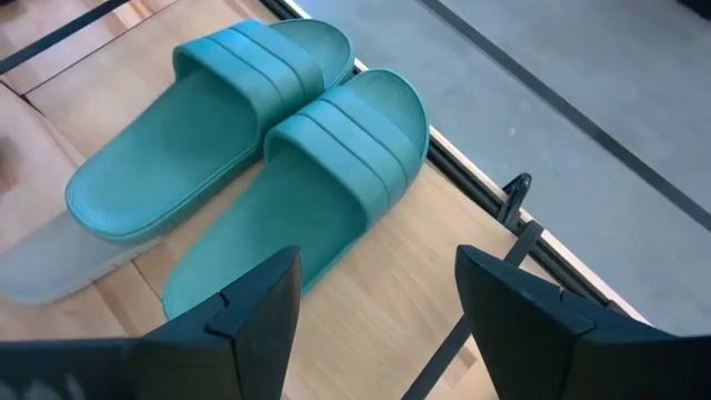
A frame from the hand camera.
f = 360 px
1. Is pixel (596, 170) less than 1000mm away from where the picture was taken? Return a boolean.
false
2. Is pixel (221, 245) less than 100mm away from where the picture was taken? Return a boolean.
false
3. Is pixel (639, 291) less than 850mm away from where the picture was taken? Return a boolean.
false
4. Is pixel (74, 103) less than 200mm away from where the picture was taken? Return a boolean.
false
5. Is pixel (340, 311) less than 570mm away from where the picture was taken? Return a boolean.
true
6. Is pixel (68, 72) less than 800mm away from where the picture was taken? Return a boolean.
true
